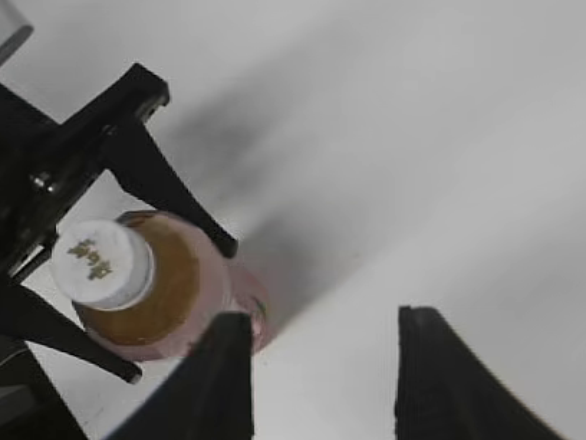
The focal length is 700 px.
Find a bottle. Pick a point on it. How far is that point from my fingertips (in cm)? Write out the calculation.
Where the fingertips would meet: pixel (325, 363), depth ≈ 12.1 cm
Bottle: pixel (178, 285), depth ≈ 27.3 cm
Forward = object depth − fingertip depth = 27.3 − 12.1 = 15.2 cm
Right of the fingertips ≈ -5.8 cm
Down from the fingertips ≈ 0.2 cm
Total distance = √(forward² + right² + down²) = √(15.2² + (-5.8)² + 0.2²) = 16.3 cm
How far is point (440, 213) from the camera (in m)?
0.46
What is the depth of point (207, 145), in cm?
48.1
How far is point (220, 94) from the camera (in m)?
0.49
